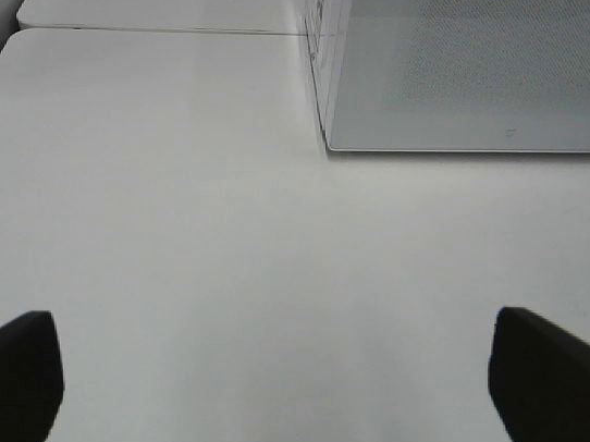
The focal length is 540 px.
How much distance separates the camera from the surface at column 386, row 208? That's 18.9 inches.
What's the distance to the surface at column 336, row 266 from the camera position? Somewhere near 17.2 inches.
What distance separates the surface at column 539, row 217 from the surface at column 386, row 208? I'd say 5.2 inches.
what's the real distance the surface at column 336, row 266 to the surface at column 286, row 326 It comes to 2.7 inches.
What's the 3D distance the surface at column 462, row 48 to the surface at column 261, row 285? Looks like 9.8 inches.
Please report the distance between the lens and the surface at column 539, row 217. Around 18.9 inches.
